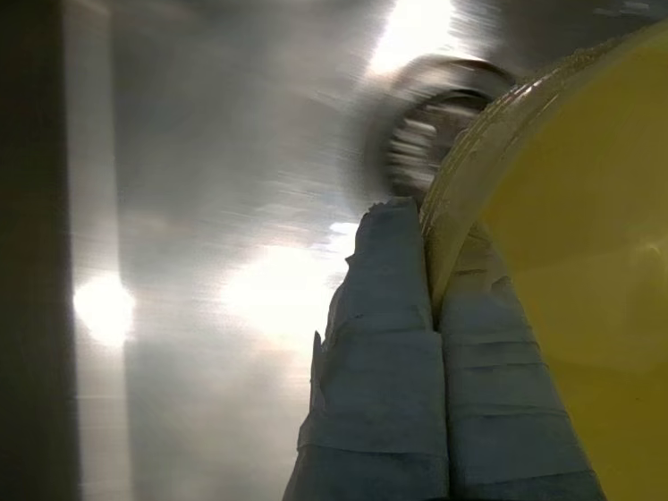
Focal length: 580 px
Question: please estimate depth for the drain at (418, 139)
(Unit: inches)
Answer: 13.3in

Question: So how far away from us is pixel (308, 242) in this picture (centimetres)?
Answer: 35.8cm

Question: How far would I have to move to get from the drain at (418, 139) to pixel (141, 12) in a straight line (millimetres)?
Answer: 185mm

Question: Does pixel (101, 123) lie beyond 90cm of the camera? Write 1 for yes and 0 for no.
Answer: 0

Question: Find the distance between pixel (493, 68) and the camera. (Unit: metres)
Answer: 0.325m

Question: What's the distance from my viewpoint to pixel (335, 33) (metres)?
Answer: 0.338m

